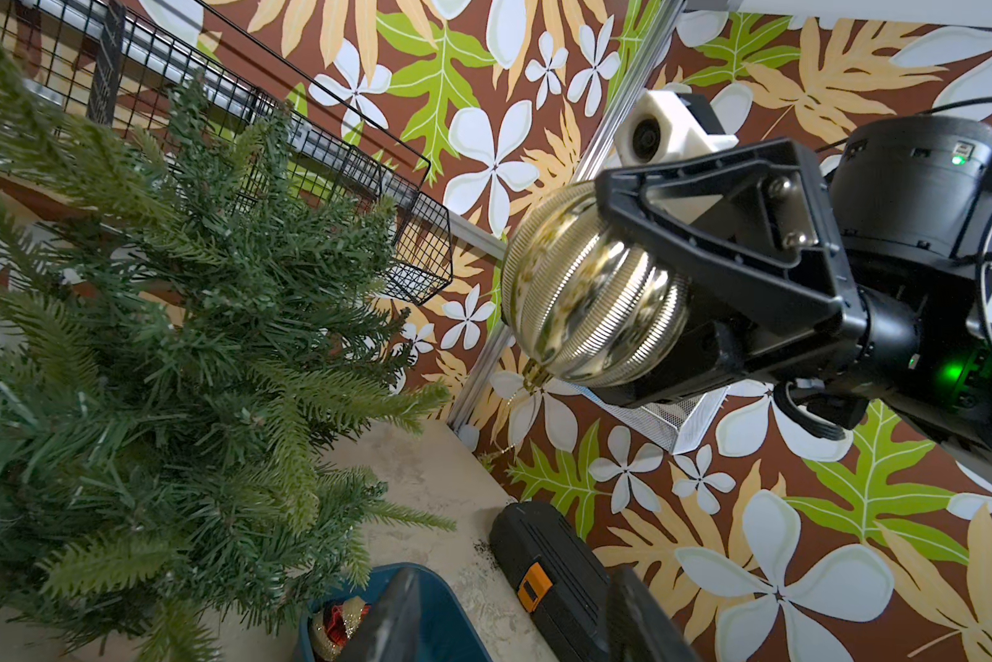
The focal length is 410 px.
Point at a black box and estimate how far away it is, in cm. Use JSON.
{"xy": [535, 537], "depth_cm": 62.8}
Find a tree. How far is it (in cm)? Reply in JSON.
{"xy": [205, 498], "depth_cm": 22.4}
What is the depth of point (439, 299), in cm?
79.4
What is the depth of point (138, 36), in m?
0.362
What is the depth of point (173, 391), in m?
0.206
